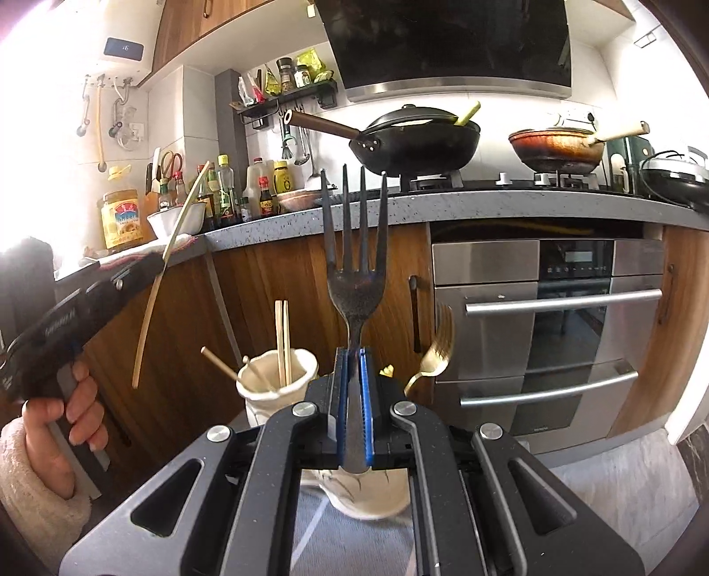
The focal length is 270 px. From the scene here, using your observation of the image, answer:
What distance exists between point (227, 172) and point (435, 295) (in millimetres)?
746

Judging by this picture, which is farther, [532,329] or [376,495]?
[532,329]

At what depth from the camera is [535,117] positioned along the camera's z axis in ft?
2.269

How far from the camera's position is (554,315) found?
1.361 feet

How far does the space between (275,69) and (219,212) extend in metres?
0.663

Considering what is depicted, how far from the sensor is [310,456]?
6.8cm

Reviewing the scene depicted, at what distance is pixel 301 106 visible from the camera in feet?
2.853

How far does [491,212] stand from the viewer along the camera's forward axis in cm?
36.9

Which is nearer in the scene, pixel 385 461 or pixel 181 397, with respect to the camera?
pixel 385 461

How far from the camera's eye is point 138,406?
1.112ft

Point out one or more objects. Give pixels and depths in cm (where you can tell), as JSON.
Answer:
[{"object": "dark fork", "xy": [356, 291], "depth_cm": 12.1}, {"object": "gold fork", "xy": [437, 349], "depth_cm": 20.4}, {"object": "steel oven", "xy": [545, 328], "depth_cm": 42.8}, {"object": "grey plaid cloth", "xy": [354, 545]}, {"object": "black wok", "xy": [416, 137], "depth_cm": 51.2}, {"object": "holder", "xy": [275, 377], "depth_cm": 27.7}]

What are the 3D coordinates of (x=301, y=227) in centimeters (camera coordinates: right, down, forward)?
(-8.5, -10.9, 45.5)

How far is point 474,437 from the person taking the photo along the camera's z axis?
0.065 m

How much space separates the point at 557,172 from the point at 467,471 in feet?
2.507

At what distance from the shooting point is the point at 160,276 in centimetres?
16.4

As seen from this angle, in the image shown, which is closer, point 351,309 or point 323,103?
point 351,309

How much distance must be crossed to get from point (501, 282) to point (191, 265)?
61.3 cm

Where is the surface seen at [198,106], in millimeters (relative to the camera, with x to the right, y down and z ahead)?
(-617, -745, 786)
